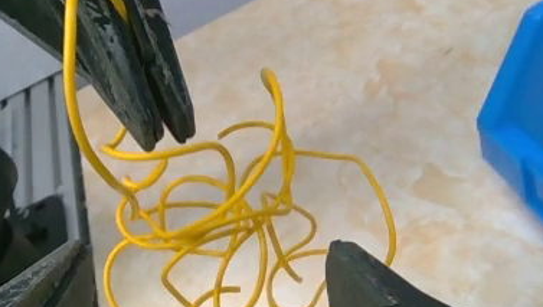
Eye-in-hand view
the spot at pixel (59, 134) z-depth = 59.6 centimeters
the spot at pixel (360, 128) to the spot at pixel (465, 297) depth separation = 11.9 centimeters
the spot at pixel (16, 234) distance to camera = 41.3 centimeters
